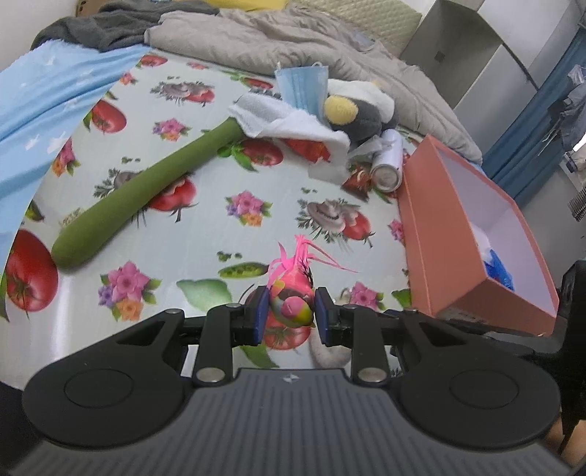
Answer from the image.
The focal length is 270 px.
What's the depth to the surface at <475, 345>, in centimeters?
roughly 6.2 cm
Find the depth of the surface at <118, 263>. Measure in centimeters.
roughly 22.0 cm
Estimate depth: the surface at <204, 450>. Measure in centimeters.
roughly 3.5 cm
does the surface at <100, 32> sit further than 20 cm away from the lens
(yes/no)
yes
